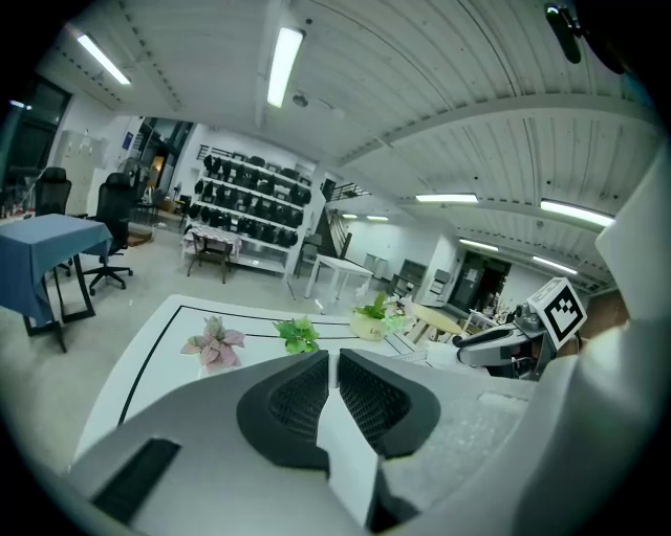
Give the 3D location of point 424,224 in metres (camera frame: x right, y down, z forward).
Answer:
(2.914, -1.488, 4.600)

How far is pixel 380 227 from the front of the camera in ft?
19.117

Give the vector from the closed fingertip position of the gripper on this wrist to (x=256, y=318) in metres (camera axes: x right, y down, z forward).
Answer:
(-0.223, 0.081, 0.296)

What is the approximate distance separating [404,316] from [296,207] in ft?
9.343

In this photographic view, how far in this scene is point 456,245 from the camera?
4.655 meters

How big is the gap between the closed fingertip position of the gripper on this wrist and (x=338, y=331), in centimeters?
40.3

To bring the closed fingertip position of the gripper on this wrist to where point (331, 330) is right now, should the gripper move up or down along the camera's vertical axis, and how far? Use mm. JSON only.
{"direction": "down", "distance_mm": 136}

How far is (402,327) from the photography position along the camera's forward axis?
0.432 metres

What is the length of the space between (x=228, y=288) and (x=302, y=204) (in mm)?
1965

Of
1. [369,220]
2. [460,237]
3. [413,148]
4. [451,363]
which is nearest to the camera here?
[451,363]

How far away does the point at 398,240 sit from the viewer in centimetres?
521.0

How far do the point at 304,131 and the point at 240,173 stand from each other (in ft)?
4.824

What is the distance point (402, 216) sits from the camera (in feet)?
17.163

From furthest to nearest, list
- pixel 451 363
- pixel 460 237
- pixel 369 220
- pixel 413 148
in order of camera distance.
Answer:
pixel 369 220 > pixel 460 237 > pixel 413 148 > pixel 451 363

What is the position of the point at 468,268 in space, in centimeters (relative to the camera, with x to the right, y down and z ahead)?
(506.4, -7.7, 492.5)

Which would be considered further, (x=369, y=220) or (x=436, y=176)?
(x=369, y=220)

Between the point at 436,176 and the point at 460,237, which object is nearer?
the point at 436,176

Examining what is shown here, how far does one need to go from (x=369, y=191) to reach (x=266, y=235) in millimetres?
2805

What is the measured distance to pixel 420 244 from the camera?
4.616 m

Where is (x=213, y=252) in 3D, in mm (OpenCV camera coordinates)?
(-1944, -288, 2202)

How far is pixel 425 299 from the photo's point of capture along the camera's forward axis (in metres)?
4.701

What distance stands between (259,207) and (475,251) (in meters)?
6.881

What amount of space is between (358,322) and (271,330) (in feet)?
0.876

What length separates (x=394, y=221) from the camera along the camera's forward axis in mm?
5408

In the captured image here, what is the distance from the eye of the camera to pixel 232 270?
8.377 ft

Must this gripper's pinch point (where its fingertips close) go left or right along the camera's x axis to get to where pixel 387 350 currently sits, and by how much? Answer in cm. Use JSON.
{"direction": "right", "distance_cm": 16.4}

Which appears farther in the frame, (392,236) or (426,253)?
(392,236)
